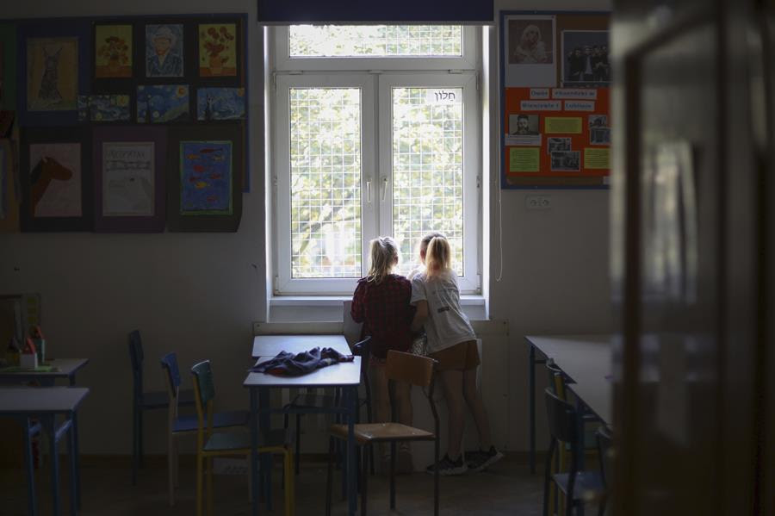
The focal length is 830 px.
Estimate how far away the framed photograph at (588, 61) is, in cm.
512.9
